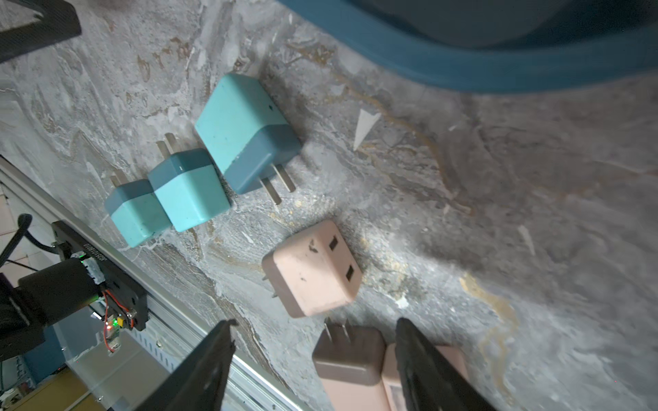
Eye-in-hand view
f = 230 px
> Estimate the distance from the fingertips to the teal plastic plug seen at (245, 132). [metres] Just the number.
0.092
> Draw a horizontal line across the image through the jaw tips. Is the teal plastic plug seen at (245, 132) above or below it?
above
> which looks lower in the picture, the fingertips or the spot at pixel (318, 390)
the spot at pixel (318, 390)
